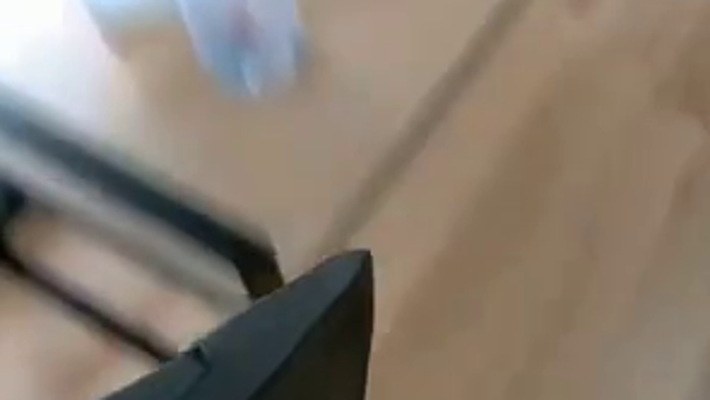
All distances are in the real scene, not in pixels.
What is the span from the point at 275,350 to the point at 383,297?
0.29 m

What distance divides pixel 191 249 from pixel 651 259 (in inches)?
9.04

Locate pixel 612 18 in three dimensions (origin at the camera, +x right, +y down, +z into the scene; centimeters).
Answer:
(15.3, -10.8, 44.3)

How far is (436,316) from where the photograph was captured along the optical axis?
0.36 metres

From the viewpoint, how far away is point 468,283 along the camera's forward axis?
0.36 m

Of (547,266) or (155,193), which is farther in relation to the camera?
(547,266)

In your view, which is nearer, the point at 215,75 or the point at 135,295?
the point at 215,75

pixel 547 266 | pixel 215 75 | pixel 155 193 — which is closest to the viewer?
pixel 155 193

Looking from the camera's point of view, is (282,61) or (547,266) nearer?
(282,61)

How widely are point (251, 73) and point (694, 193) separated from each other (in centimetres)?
24.1

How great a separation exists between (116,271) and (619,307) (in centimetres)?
23.3

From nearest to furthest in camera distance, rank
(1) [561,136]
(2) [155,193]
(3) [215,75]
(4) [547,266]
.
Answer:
(2) [155,193]
(3) [215,75]
(4) [547,266]
(1) [561,136]

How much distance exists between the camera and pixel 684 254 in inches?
14.01

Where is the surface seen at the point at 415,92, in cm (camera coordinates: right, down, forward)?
(1.8, -3.2, 23.5)

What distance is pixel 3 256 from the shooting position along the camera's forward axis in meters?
0.40

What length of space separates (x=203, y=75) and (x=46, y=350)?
181mm

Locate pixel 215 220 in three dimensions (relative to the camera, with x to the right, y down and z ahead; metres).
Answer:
(-0.036, 0.005, 0.214)

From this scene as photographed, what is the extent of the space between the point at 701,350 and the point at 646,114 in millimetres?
134

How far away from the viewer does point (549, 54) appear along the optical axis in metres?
0.43

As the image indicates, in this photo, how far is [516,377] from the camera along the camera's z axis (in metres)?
0.34

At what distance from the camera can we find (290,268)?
212mm

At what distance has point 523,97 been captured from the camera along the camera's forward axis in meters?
0.42

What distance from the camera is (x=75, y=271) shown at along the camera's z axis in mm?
390
